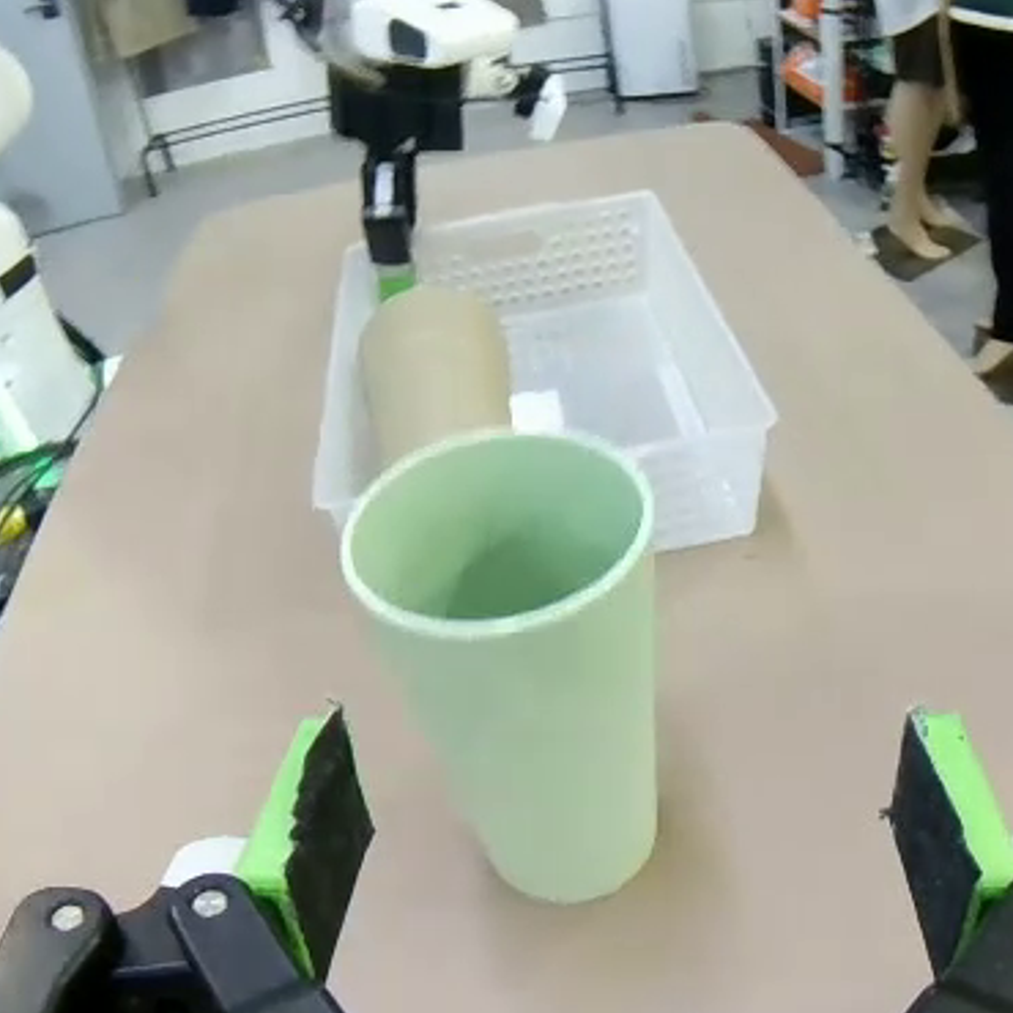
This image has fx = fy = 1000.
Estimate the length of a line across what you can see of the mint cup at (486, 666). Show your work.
Actual span: about 7.4 cm
Opposite edges: (391, 668), (654, 665)
Apparent span = sqrt((654 - 391)^2 + (668 - 665)^2) = 263 px
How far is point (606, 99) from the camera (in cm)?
393.8
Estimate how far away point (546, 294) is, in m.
0.684
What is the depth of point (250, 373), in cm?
67.7
